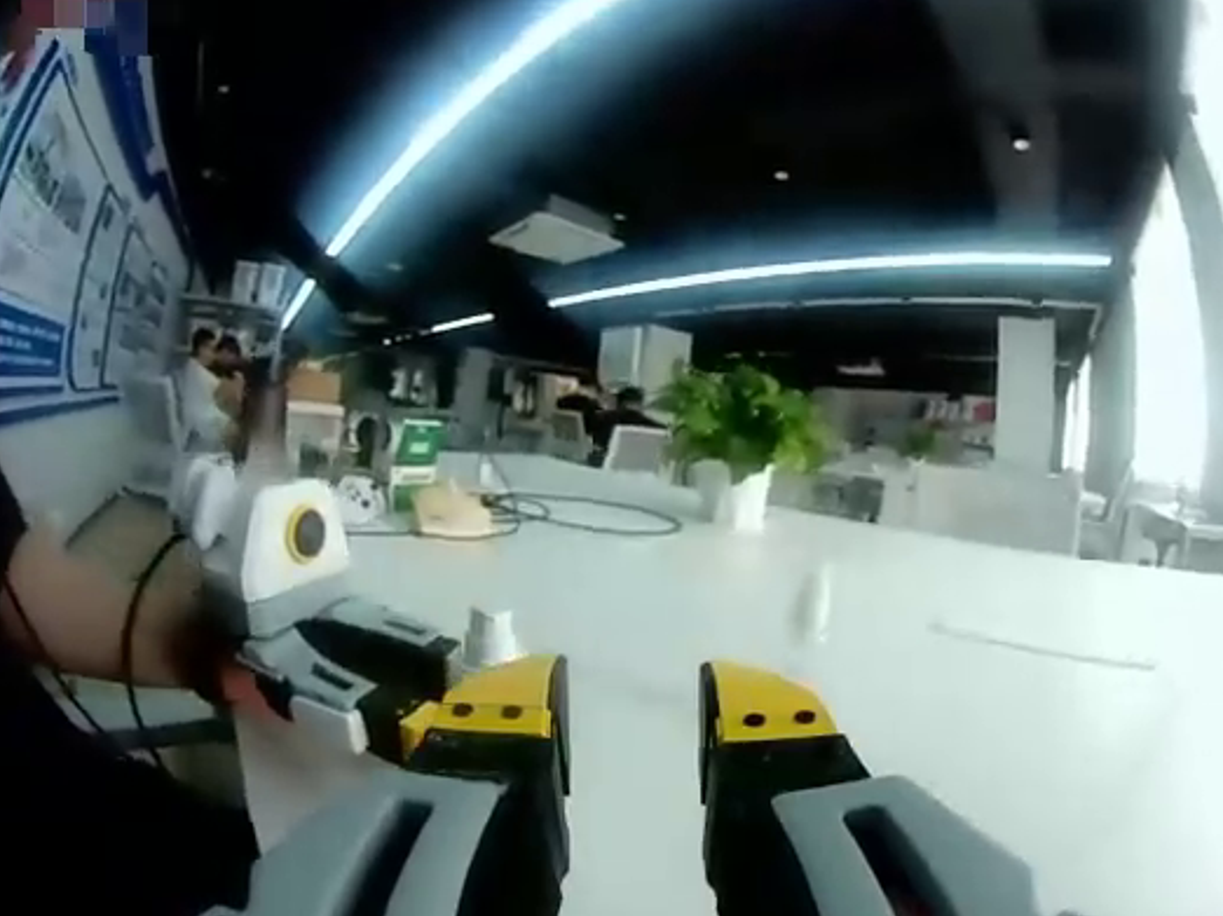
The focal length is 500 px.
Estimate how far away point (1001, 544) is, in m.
0.943
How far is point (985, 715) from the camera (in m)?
0.259
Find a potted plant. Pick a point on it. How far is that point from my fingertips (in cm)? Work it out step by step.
Where the fingertips would meet: at (695, 630), depth ≈ 12.8 cm
Potted plant: at (741, 427), depth ≈ 88.7 cm
Forward = object depth - fingertip depth = 88.7 - 12.8 = 75.9 cm
Right of the fingertips ≈ 14.5 cm
Down from the fingertips ≈ -5.4 cm
Distance = √(forward² + right² + down²) = √(75.9² + 14.5² + (-5.4)²) = 77.5 cm
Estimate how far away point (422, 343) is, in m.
5.353
